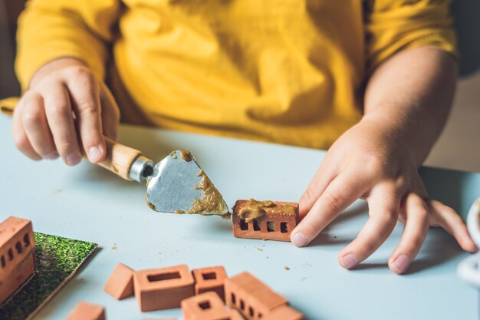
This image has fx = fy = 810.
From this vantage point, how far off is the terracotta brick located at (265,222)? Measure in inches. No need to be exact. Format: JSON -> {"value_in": 17}
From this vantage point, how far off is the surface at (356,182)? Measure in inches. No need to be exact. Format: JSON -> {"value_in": 18}
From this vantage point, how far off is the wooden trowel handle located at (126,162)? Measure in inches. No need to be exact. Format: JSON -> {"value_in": 18}
